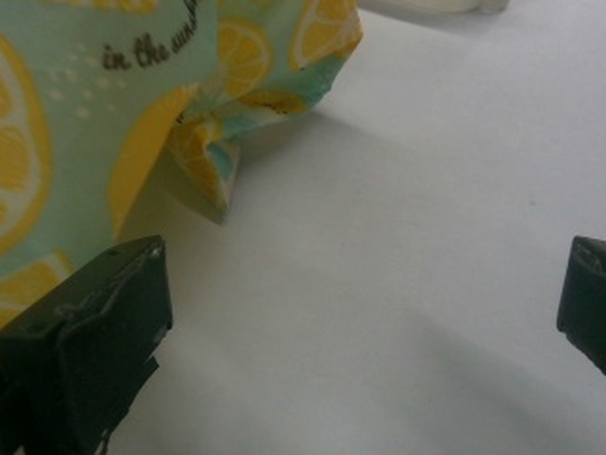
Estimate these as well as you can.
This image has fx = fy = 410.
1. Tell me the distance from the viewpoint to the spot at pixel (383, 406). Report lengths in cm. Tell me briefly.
That's 12.4 centimetres.
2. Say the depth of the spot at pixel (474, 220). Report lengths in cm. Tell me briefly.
15.1 centimetres from the camera.
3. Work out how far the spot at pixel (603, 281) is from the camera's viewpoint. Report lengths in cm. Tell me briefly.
It's roughly 7.3 centimetres from the lens.
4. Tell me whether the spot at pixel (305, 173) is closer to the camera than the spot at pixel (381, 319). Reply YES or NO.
NO
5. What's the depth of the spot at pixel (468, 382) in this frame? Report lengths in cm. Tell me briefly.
12.3 centimetres, roughly.
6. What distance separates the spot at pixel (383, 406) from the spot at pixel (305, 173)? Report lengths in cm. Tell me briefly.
Roughly 9.6 centimetres.
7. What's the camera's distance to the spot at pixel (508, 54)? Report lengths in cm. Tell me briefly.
It's roughly 19.2 centimetres from the lens.
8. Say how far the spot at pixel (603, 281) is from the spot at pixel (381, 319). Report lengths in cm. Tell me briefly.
roughly 7.4 centimetres
